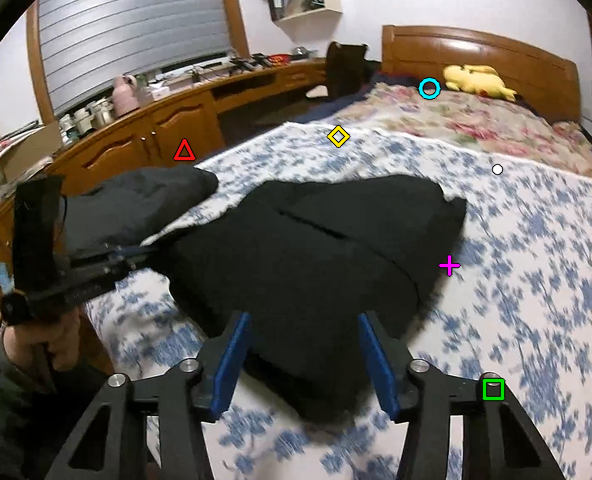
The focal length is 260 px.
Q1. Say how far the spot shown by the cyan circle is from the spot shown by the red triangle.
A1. I get 138.3 centimeters.

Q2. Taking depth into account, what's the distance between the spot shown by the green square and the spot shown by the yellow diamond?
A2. It comes to 72.8 centimeters.

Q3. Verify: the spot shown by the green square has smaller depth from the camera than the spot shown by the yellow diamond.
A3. yes

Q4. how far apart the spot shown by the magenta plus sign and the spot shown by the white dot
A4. I get 34.2 centimeters.

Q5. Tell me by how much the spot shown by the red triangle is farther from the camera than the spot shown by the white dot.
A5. Around 69.5 centimeters, I think.

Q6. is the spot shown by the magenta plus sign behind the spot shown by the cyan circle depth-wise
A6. no

